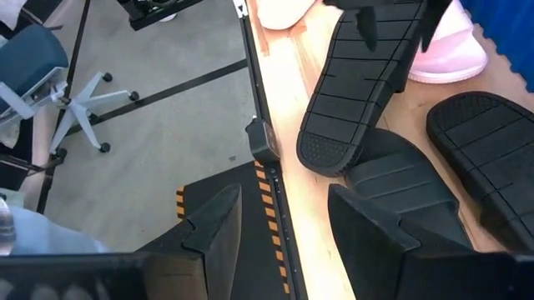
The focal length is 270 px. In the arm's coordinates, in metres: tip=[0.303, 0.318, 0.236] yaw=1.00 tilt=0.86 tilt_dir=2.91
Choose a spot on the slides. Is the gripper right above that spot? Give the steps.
Slides: at (358, 92)
Going straight down, the gripper lands at: (352, 248)
Offset right in the picture ≈ 0.033 m
Offset up in the picture ≈ 0.164 m
Picture right, in the arm's axes = (cos(yaw), sin(yaw)) = (cos(1.00), sin(1.00)) = (0.540, 0.841)
Picture up, in the arm's axes = (-sin(yaw), cos(yaw)) = (-0.841, 0.540)
Move = offset right * picture right + offset up * picture up = 0.033 * (0.540, 0.841) + 0.164 * (-0.841, 0.540) = (-0.120, 0.116) m
Target = tip + move = (0.303, 0.318) + (-0.120, 0.116) = (0.183, 0.434) m
Distance to move = sqrt((-0.120)^2 + 0.116^2) = 0.167 m
Lined up (within 0.02 m)? 0.167 >= 0.02, so no
